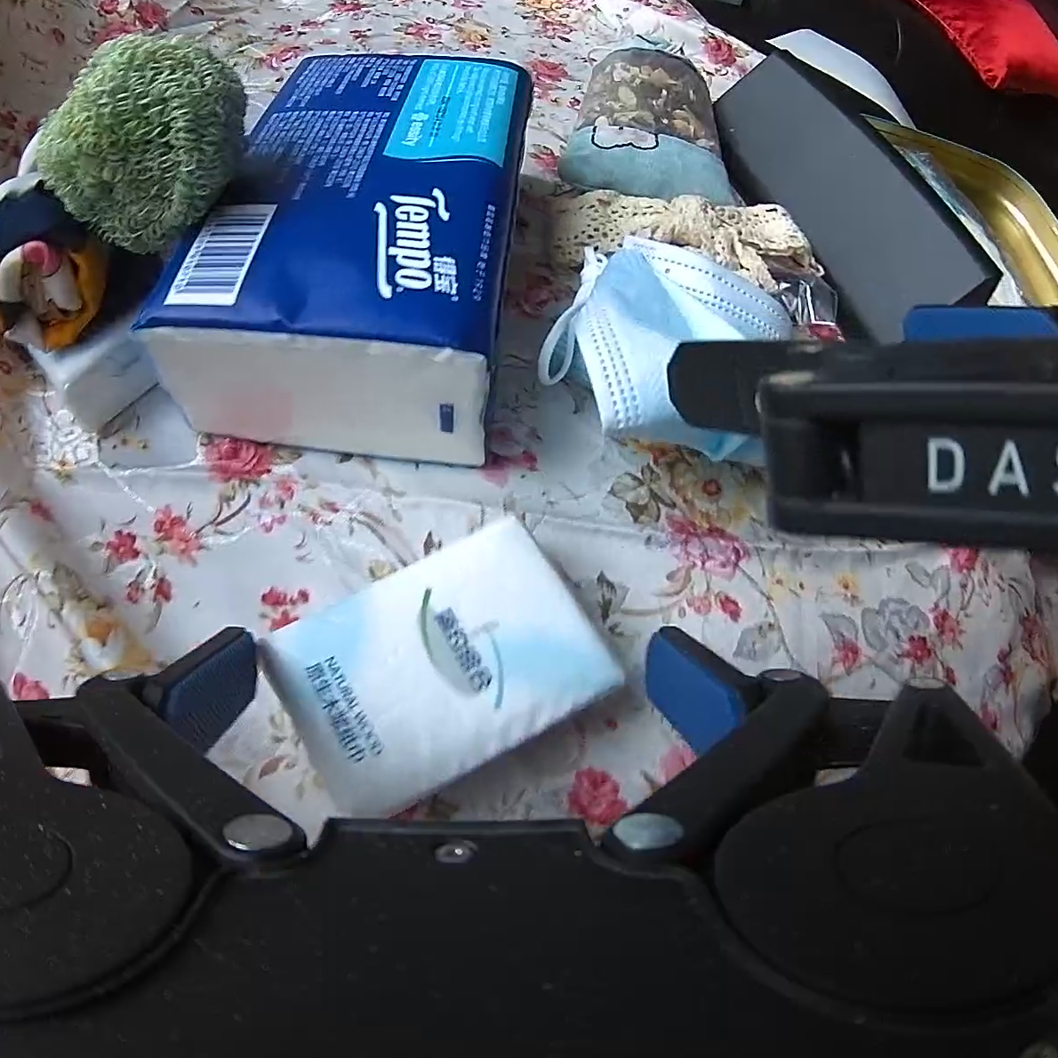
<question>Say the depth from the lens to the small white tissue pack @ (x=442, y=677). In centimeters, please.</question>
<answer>It's 13.6 centimeters away.</answer>
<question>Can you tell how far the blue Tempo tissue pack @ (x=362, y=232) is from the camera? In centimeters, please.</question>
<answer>Somewhere near 16.3 centimeters.</answer>
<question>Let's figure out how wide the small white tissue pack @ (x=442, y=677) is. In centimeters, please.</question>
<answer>My estimate is 4.6 centimeters.</answer>
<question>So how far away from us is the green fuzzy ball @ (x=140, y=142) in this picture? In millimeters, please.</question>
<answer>Somewhere near 137 millimeters.</answer>
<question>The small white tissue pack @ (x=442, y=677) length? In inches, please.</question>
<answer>Looks like 2.7 inches.</answer>
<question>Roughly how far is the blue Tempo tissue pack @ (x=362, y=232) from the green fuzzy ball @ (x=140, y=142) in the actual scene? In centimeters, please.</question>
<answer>~6.4 centimeters</answer>
